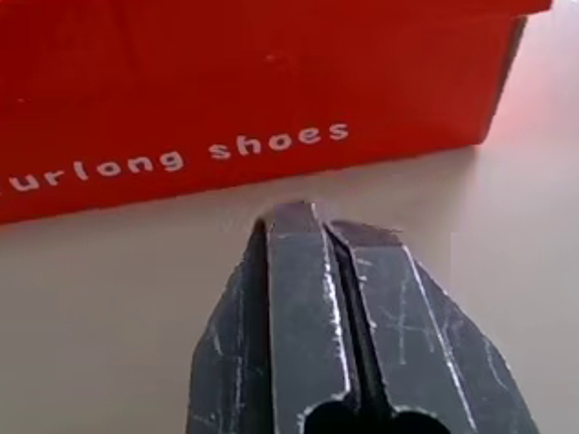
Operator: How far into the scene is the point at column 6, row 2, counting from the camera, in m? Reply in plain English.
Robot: Relative to the camera, the point at column 6, row 2 sits at a depth of 0.130 m.
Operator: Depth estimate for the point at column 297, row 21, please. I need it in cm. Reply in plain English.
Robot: The distance between the lens and the point at column 297, row 21 is 14.5 cm.
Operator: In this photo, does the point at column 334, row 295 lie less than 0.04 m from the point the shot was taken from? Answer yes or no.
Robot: No.
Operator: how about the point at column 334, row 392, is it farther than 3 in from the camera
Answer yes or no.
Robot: No.
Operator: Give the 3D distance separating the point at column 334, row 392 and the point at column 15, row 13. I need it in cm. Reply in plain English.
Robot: The direct distance between the point at column 334, row 392 and the point at column 15, row 13 works out to 10.3 cm.
